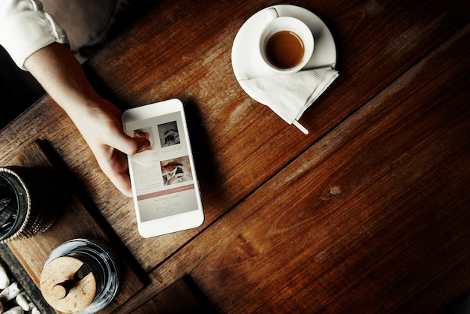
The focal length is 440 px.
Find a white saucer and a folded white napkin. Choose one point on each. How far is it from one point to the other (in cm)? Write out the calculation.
White saucer: pixel (252, 34), depth ≈ 52.0 cm
Folded white napkin: pixel (292, 92), depth ≈ 50.6 cm
Difference in the image plane ≈ 8.3 cm
Depth difference = 52.0 - 50.6 = 1.4 cm
Distance = sqrt(difference in the image plane^2 + depth difference^2) = sqrt(8.3^2 + 1.4^2) = 8.4 cm
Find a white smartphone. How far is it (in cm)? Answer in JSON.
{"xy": [163, 170], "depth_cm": 52.3}
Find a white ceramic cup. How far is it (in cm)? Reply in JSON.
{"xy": [290, 28], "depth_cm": 50.5}
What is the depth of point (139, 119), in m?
0.531
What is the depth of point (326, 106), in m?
0.526
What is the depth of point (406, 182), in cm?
51.9
